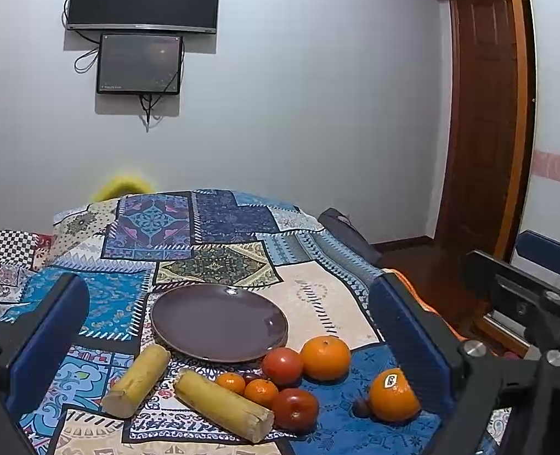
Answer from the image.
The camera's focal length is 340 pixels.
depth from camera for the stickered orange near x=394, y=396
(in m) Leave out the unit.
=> 0.321
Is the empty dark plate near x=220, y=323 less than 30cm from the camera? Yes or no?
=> No.
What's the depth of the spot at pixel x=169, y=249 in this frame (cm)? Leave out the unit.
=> 73.0
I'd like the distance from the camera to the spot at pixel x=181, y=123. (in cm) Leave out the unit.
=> 154.6
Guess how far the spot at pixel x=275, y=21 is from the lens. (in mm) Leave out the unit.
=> 1548
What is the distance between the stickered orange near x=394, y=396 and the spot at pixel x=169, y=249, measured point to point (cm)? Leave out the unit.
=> 57.0
